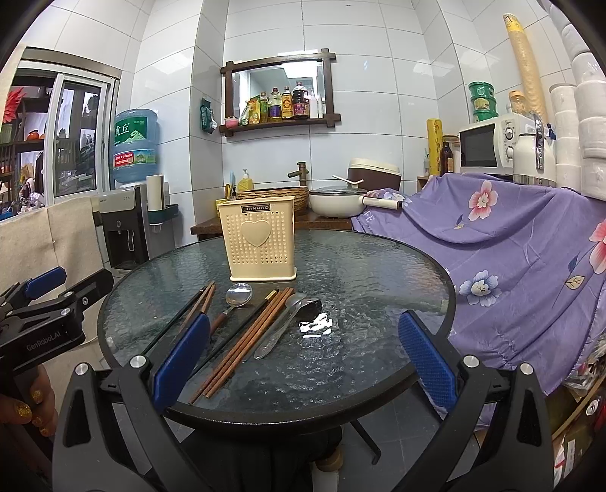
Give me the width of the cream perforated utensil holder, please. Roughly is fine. ~13 cm
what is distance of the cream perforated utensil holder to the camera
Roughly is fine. ~42 cm
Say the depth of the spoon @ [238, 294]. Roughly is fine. ~36 cm
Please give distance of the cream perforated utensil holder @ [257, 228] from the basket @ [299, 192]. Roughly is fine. ~74 cm
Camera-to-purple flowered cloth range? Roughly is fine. ~67 cm
